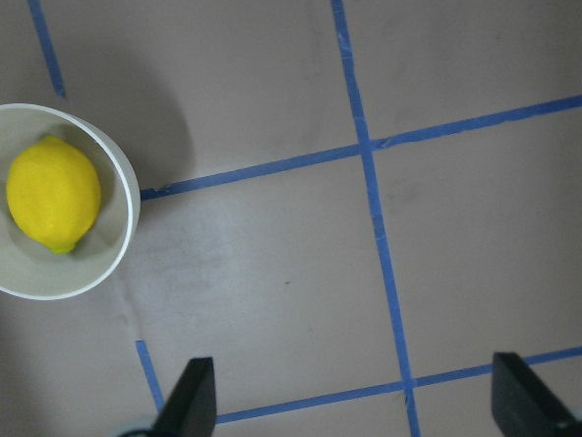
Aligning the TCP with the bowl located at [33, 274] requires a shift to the left.
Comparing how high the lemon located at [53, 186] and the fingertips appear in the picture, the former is higher.
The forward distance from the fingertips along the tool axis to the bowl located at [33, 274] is 0.21 meters.
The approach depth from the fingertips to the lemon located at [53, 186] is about 0.19 meters.
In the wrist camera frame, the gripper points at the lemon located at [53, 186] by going up.
